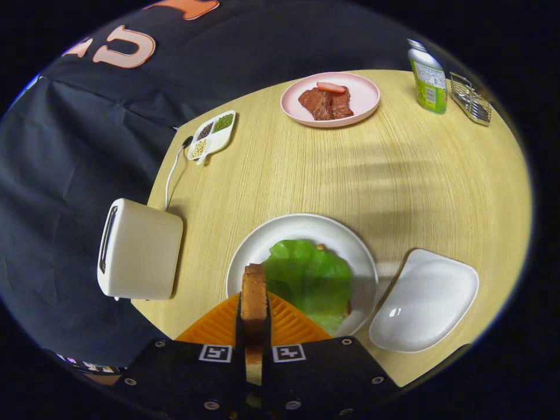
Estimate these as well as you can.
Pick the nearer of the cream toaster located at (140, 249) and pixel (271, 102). the cream toaster located at (140, 249)
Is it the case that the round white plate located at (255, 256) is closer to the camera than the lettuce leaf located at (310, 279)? no
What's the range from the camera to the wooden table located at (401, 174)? 0.218 m
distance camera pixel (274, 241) 0.255 m
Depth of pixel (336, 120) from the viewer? 0.258 m
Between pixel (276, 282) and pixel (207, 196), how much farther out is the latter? 0.185 m
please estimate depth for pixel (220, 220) 0.333 m
